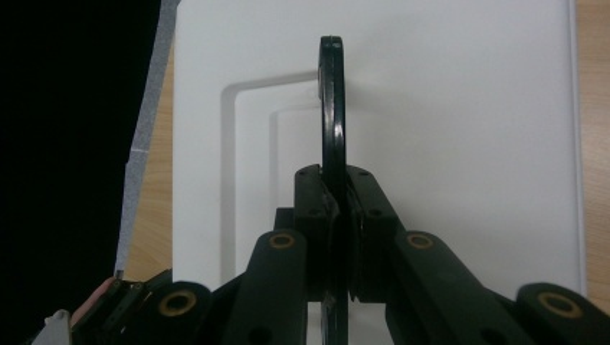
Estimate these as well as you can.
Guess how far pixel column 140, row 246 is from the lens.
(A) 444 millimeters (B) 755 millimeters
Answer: A
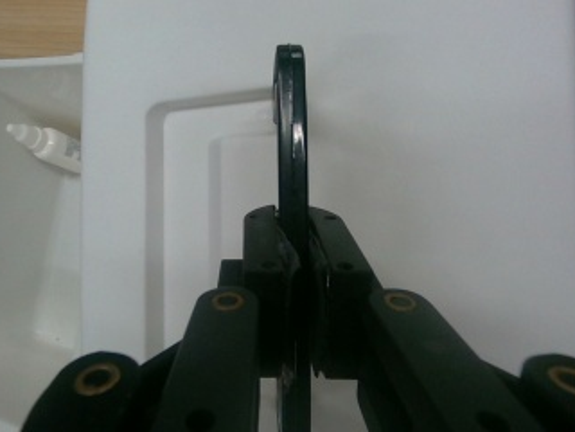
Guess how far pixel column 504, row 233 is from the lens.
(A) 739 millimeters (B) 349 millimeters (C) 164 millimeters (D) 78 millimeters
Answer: C
